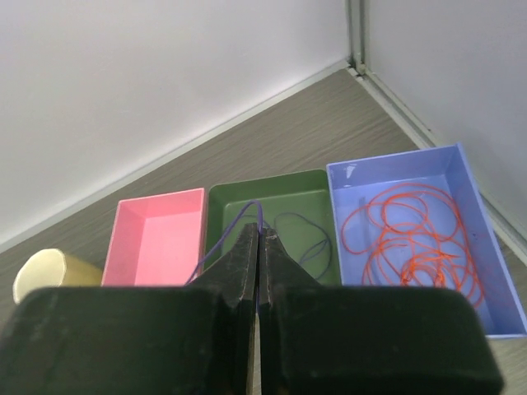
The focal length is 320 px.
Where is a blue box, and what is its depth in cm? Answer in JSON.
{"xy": [357, 180], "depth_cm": 47.0}
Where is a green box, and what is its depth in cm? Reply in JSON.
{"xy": [300, 192], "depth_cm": 50.7}
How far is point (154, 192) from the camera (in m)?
0.597
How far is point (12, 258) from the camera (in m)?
0.620
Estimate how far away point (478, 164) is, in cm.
45.9
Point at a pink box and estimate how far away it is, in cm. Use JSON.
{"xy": [156, 242], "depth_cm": 53.9}
